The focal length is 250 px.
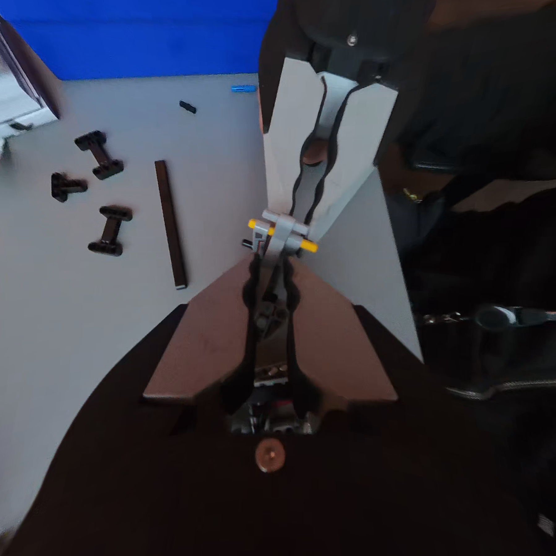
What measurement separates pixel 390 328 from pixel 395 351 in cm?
17.0

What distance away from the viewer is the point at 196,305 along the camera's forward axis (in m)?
0.094

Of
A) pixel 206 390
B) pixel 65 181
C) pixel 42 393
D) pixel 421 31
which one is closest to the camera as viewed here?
pixel 206 390

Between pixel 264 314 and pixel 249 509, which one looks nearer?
pixel 249 509

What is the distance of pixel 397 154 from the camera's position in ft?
3.752

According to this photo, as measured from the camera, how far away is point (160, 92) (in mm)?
244

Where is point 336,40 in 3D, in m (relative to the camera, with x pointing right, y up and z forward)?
(0.030, 0.124, 0.133)

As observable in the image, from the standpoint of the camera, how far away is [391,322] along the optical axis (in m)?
0.233

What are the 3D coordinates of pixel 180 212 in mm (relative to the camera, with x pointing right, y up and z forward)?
(-88, 59, 224)

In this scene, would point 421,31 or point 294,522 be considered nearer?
point 294,522

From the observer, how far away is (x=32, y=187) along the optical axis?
0.208m

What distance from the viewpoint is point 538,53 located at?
236mm

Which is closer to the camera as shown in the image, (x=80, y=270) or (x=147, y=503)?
(x=147, y=503)

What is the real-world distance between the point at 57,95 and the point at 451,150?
0.417 m

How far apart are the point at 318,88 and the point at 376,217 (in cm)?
14.4

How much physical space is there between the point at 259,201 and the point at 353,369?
19.7 centimetres

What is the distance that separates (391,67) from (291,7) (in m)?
0.062

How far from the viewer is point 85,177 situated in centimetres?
21.7

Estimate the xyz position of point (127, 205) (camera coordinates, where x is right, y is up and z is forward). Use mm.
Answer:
(-133, 63, 218)

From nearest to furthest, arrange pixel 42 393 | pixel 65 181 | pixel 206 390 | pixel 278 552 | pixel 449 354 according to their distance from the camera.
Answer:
1. pixel 278 552
2. pixel 206 390
3. pixel 42 393
4. pixel 65 181
5. pixel 449 354

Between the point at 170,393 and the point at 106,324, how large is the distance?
17.3 cm

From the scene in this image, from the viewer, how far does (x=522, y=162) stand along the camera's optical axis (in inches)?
13.07

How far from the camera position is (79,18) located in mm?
185
